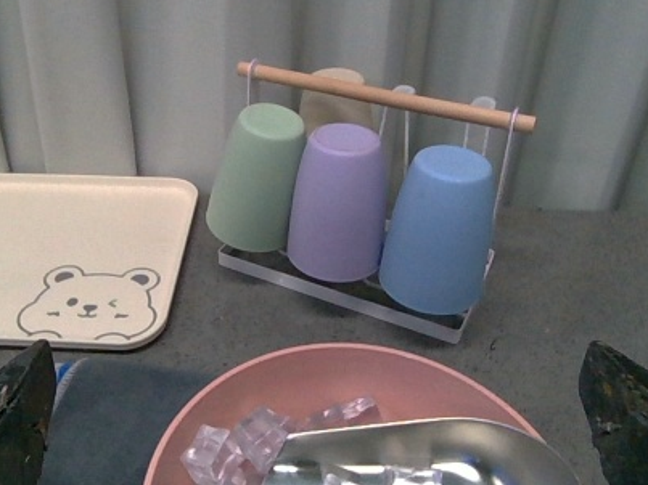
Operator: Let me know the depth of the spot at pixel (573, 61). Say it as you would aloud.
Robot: sixty-nine centimetres
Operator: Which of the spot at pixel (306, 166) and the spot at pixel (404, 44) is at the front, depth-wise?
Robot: the spot at pixel (306, 166)
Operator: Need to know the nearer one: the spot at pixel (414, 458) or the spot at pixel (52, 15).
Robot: the spot at pixel (414, 458)
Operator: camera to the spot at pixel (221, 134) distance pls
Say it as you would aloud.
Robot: sixty-eight centimetres
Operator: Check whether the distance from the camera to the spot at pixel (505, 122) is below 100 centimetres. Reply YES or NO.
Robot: YES
